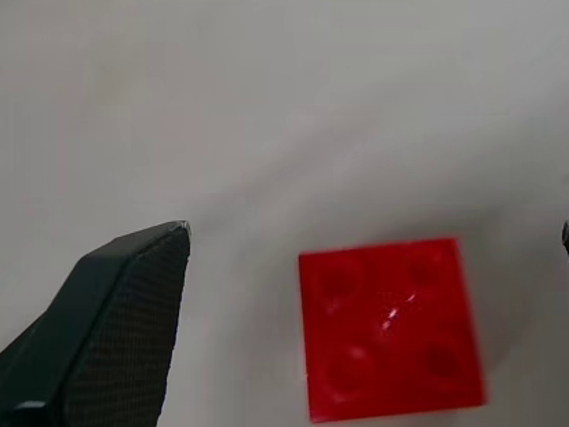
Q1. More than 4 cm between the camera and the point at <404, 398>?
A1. Yes

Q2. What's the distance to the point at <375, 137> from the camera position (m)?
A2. About 0.143 m

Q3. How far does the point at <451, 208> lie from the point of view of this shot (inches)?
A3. About 4.9 in

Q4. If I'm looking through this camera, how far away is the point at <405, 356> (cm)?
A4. About 9.4 cm

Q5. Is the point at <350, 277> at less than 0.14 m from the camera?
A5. Yes

